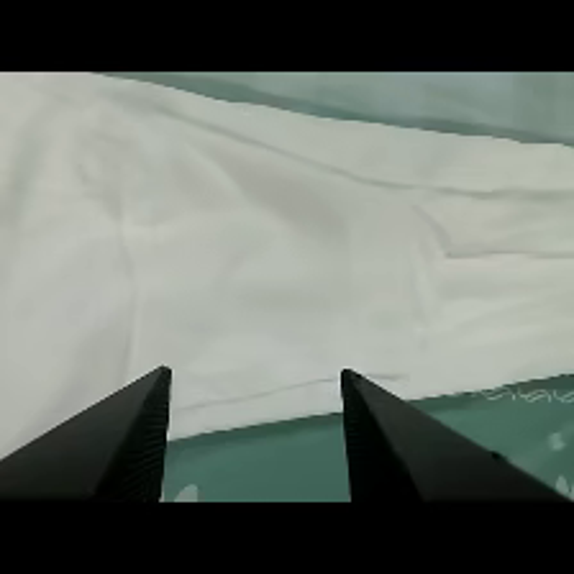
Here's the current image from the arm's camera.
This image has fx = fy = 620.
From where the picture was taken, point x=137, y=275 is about 319 mm away.
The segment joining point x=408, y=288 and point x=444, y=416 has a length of 85 mm.
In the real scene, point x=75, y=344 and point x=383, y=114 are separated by 233 mm, point to point.
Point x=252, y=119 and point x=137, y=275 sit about 113 mm from each other.
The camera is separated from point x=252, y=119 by 351 mm.
